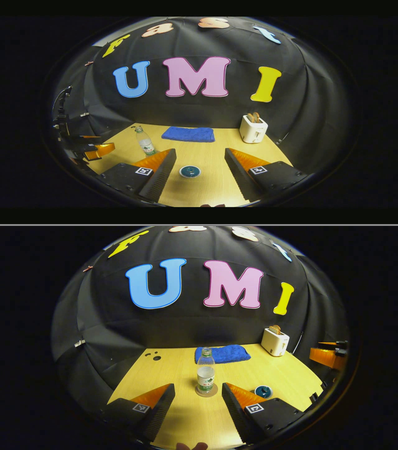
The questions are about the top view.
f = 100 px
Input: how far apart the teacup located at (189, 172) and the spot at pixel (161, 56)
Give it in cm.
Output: 70.9 cm
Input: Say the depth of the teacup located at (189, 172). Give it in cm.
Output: 35.4 cm
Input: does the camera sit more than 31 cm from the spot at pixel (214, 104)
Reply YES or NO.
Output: YES
